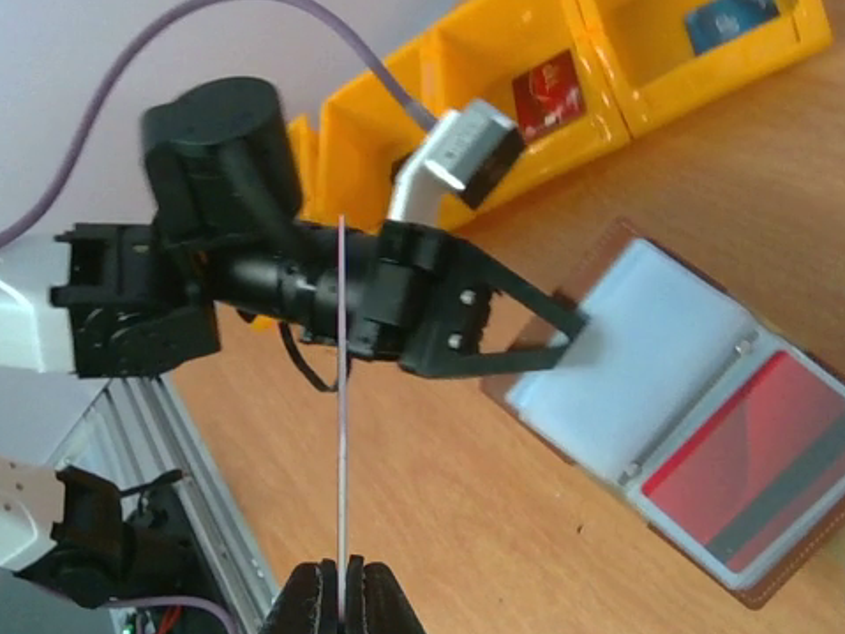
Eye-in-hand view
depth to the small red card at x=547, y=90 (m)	0.574
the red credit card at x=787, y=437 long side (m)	0.080
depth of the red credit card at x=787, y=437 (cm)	26.9
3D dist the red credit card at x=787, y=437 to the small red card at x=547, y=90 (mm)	395
